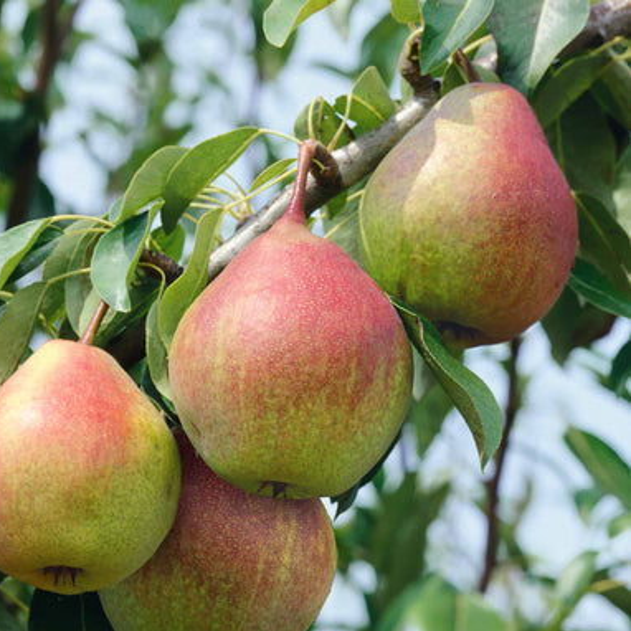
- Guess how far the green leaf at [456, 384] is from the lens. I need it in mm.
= 496
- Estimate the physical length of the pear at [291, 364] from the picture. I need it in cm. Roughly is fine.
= 10
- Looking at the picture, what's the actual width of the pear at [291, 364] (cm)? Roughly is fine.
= 7
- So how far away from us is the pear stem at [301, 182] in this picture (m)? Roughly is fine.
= 0.54
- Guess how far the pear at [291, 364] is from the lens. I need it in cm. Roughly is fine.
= 48
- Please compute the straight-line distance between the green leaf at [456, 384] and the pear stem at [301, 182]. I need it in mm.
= 91
